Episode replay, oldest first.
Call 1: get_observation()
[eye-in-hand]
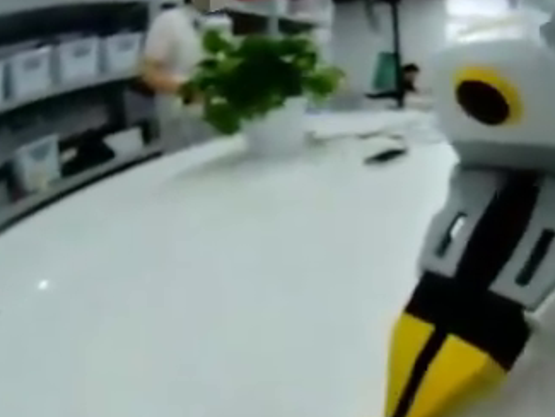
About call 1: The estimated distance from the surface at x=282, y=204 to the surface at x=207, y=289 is 20.2 cm.
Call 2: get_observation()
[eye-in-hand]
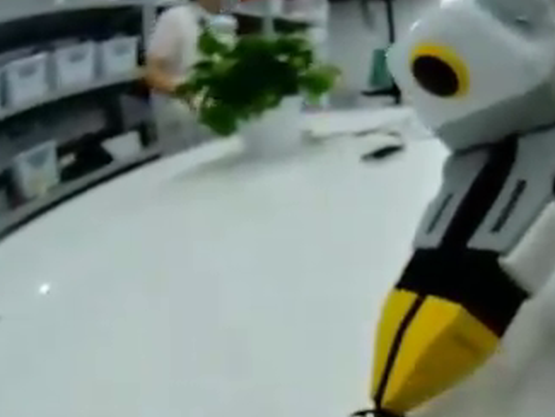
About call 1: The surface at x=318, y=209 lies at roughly 42.5 cm from the camera.
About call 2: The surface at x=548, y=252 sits 9.6 cm from the camera.
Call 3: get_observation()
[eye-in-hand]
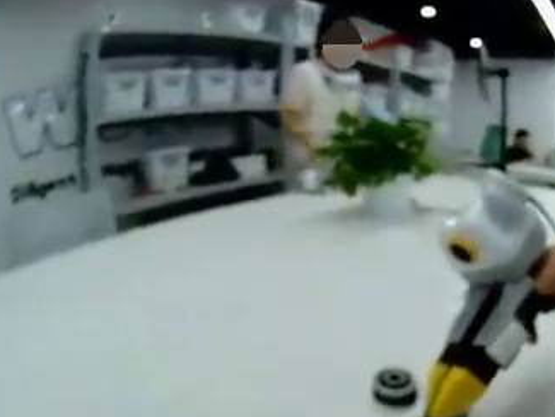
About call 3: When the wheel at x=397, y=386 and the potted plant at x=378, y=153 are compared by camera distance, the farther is the potted plant.
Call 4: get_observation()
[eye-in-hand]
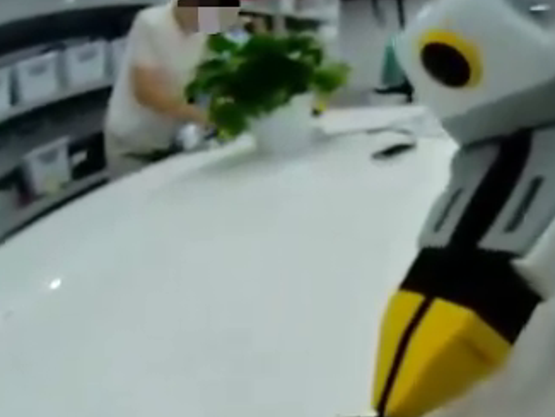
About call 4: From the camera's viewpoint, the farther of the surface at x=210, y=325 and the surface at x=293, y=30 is the surface at x=293, y=30.
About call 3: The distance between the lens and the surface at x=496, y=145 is 189.1 cm.
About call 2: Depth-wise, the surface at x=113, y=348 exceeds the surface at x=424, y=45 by 10.2 cm.
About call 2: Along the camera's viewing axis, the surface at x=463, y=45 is 11.8 cm out.
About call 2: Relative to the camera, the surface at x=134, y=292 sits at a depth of 30.7 cm.
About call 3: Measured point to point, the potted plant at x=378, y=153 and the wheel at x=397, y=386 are 72.7 cm apart.
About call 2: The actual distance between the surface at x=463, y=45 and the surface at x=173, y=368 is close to 22.3 cm.
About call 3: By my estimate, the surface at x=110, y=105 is 201.9 cm from the camera.
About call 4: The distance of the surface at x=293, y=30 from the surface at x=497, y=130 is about 413.7 cm.
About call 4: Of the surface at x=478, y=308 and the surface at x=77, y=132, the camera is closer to the surface at x=478, y=308.
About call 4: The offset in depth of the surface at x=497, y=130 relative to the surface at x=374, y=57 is -455.7 cm.
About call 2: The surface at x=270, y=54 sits 70.7 cm from the camera.
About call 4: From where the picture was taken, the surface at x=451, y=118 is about 14.7 cm away.
